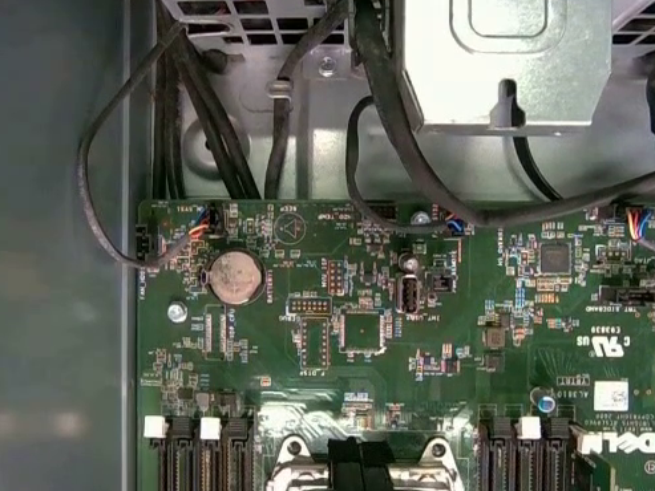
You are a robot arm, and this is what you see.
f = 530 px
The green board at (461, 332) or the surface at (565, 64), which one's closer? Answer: the surface at (565, 64)
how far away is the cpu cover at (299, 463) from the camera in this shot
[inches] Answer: approx. 7.8 in
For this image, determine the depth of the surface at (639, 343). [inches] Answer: approx. 7.9 in
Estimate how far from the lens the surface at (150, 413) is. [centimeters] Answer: approx. 20.5 cm
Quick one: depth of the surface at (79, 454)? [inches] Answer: approx. 6.5 in
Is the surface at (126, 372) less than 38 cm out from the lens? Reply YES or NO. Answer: YES
